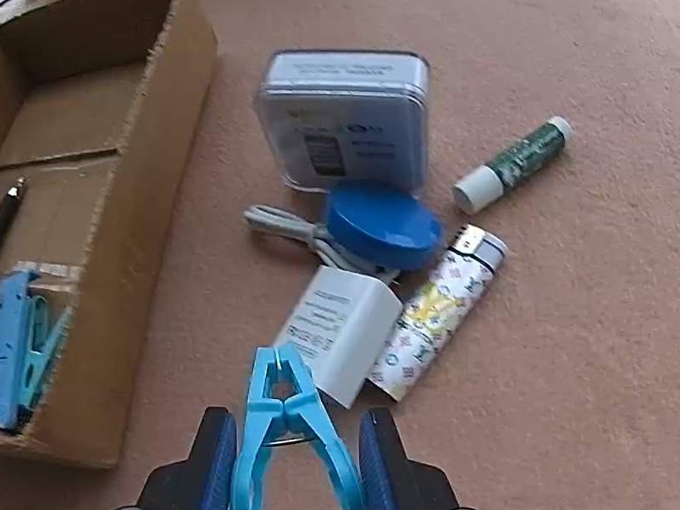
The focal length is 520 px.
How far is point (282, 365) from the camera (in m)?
0.125
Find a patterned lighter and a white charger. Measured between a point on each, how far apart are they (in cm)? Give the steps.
Patterned lighter: at (449, 314), depth: about 20.3 cm
White charger: at (339, 335), depth: about 18.8 cm
Offset in the image plane: about 4.6 cm
Depth offset = 20.3 - 18.8 = 1.5 cm
Total distance = sqrt(offset in the image plane^2 + depth offset^2) = sqrt(4.6^2 + 1.5^2) = 4.8 cm
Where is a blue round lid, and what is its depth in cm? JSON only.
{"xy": [381, 234], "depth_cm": 19.7}
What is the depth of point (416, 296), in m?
0.210
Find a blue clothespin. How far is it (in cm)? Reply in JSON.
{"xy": [289, 433], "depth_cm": 12.0}
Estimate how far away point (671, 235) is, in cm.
20.2
